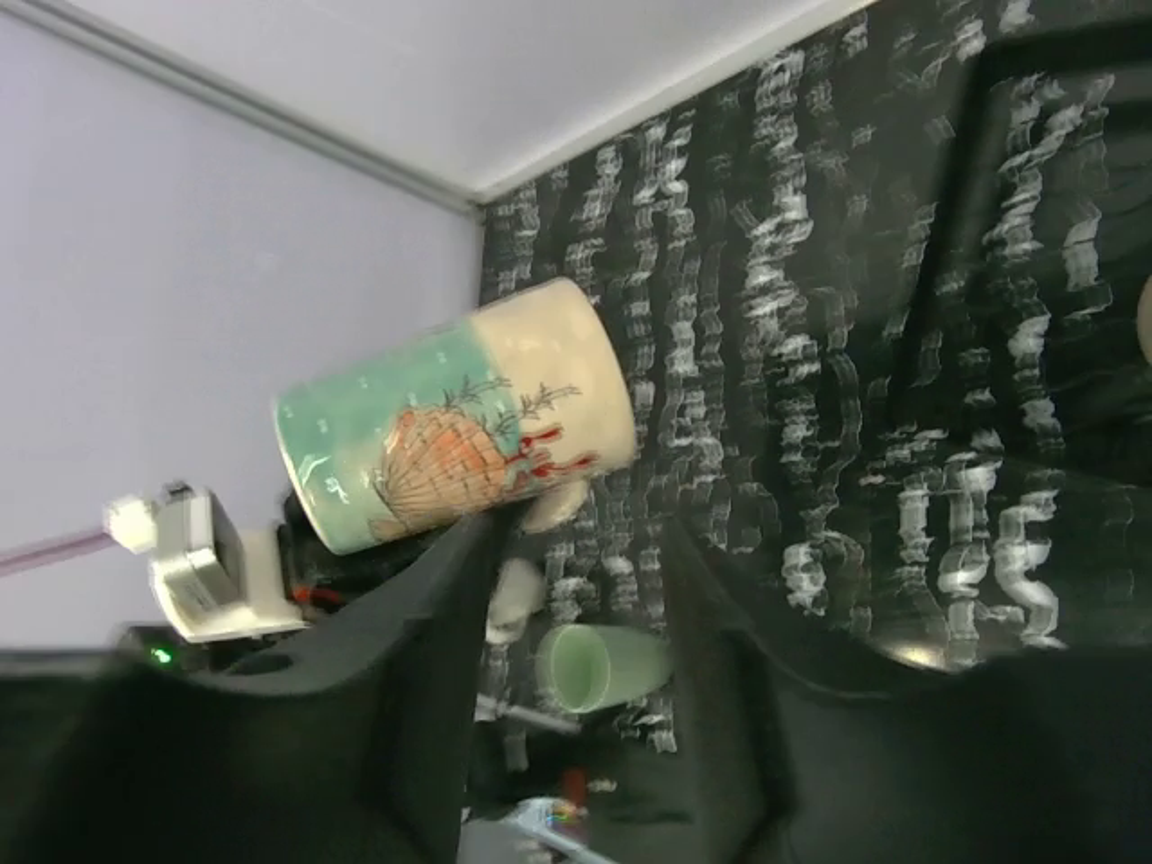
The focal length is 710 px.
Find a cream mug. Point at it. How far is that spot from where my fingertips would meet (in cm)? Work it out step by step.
Where the fingertips would meet: at (574, 531), depth ~ 14.9 cm
Cream mug: at (501, 405), depth ~ 28.4 cm
Ahead = object depth - fingertip depth = 28.4 - 14.9 = 13.5 cm
Right of the fingertips ~ -3.1 cm
Down from the fingertips ~ -3.3 cm
Straight-line distance = sqrt(ahead**2 + right**2 + down**2) = sqrt(13.5**2 + (-3.1)**2 + (-3.3)**2) = 14.2 cm
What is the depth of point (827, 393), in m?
0.623
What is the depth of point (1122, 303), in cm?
47.7
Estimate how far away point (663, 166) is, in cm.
81.3
